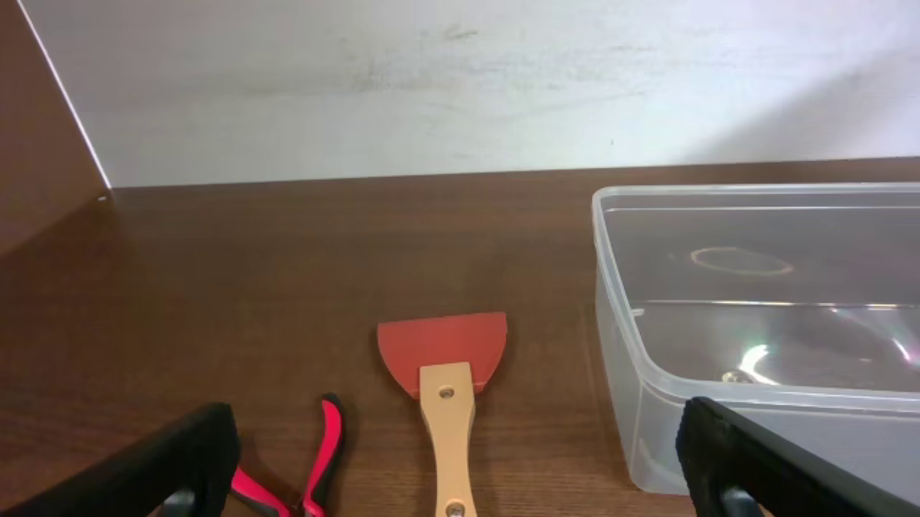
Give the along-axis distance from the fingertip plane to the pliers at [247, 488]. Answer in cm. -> 10.1 centimetres.
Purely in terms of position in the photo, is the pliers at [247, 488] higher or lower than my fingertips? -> Lower.
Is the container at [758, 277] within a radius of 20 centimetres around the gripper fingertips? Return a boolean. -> False
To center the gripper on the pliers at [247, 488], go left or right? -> Left.
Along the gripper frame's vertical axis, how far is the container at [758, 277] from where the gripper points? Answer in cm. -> 9.1 centimetres down.
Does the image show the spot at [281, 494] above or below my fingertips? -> Below.
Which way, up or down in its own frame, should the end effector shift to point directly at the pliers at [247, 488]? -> Down.
